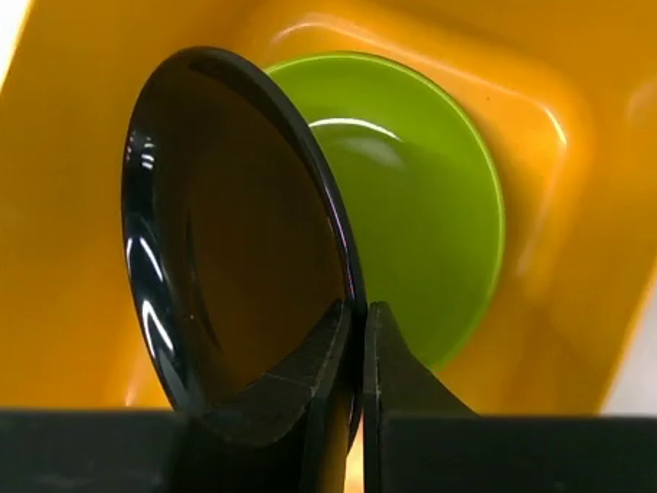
the depth at point <362, 20>?
~27.1 centimeters
Now find how far point <633, 356> is from point <167, 372>.
~20.1 centimeters
How far does the camera sit from point <633, 356>?
~24.8 centimeters
How far away does point <167, 372> sit from the point where this was shot?
~20.5 centimeters
At what distance from the camera does point <401, 90> appear?
~23.5 centimeters
So how far away from us is point <195, 325> in this picture?
~20.6 centimeters
In this photo, does point <376, 82> lie less than 10 centimeters from the point the shot was taken from? (Y/N)
N
